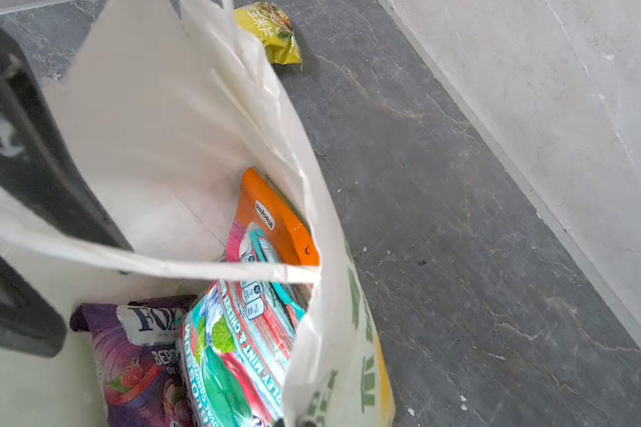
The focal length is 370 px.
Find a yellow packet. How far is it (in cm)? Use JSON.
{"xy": [260, 16], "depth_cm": 46.0}
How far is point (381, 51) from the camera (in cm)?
53.1
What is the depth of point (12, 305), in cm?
10.1
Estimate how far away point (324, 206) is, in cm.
11.7
